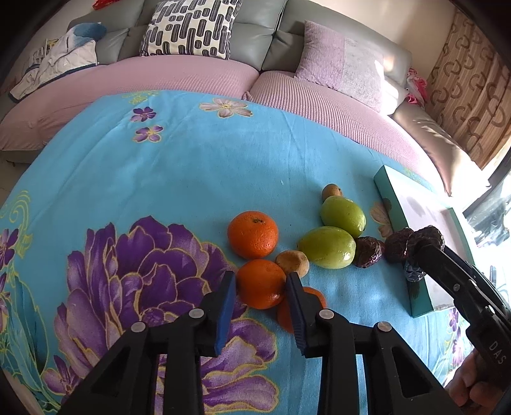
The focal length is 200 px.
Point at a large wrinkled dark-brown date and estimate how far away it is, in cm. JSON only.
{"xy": [368, 252], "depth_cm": 16.0}
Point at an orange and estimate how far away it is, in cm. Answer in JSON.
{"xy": [252, 232], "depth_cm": 14.0}
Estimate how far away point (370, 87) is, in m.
0.537
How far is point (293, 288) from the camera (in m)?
0.101
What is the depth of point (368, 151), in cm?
33.3
